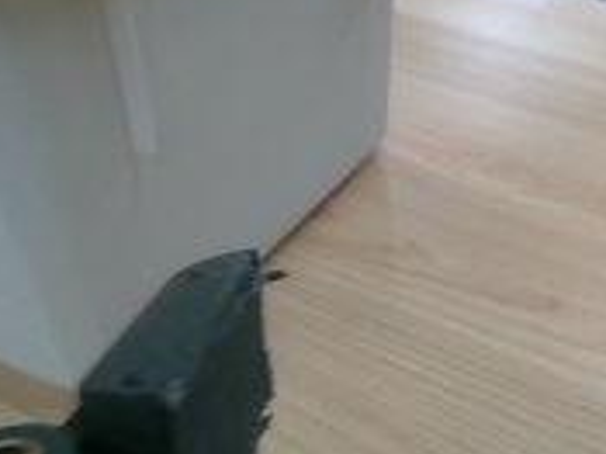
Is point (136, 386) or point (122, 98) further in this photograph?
point (122, 98)

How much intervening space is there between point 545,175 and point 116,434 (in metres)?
0.235

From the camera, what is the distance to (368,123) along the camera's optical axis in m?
0.270

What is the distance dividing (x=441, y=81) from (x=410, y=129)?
45mm

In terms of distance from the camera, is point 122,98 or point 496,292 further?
point 496,292

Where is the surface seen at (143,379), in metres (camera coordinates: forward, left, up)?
(0.073, 0.014, -0.014)

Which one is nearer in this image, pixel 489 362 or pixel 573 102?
pixel 489 362

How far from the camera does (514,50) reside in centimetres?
36.1

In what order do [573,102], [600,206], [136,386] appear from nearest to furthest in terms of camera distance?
[136,386] → [600,206] → [573,102]

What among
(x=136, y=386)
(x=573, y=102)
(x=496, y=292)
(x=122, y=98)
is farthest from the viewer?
(x=573, y=102)

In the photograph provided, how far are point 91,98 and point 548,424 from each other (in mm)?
132

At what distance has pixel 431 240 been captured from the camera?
249 mm

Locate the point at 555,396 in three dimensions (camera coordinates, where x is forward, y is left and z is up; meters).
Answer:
(0.193, -0.068, -0.046)

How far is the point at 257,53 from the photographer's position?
20.2 centimetres

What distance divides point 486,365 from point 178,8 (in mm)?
120

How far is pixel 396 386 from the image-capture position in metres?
0.201

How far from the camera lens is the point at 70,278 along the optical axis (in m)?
0.175

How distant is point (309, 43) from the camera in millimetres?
221

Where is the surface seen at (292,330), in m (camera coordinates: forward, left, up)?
(0.221, 0.002, -0.030)

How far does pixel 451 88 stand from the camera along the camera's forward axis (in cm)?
33.2

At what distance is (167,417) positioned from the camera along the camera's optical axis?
0.070m

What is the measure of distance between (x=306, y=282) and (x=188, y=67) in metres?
0.081

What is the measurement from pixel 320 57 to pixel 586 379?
12.2 cm
